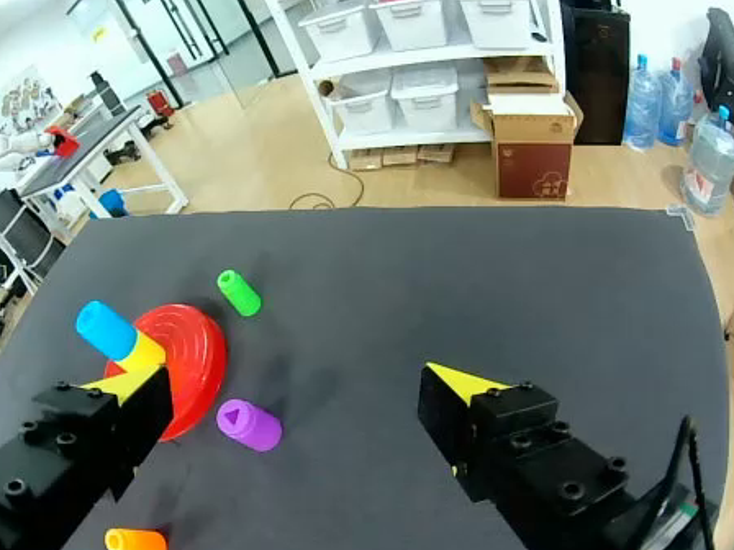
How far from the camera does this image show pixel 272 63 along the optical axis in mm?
3221

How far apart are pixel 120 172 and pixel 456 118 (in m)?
3.281

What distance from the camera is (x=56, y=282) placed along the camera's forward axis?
535 mm

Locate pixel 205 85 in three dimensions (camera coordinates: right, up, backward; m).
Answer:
(-1.890, 2.310, -3.422)

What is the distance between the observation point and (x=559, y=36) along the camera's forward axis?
98.7cm

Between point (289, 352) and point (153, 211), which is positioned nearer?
point (289, 352)

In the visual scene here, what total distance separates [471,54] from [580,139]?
79.6cm

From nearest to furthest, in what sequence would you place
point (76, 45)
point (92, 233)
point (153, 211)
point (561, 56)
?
point (92, 233) < point (561, 56) < point (153, 211) < point (76, 45)

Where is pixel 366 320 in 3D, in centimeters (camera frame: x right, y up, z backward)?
(0.0, -4.3, -33.4)

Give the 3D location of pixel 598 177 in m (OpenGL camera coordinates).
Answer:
(1.100, 0.413, -1.302)

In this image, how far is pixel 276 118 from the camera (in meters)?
2.423

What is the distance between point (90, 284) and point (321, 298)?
47.6 centimetres

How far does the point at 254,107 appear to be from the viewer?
2.730 metres

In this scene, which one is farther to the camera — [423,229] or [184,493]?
[423,229]

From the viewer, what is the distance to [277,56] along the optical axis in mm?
3239

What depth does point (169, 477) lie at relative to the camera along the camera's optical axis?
0.857 ft

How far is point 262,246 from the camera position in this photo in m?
0.433

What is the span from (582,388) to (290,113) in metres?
2.646

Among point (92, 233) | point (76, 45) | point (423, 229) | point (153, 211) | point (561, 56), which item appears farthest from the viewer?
point (76, 45)

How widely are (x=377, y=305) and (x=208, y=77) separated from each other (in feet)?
14.035

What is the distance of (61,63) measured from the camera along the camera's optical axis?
2516 millimetres

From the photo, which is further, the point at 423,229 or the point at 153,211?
the point at 153,211

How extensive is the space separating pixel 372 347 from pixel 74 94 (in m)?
5.136
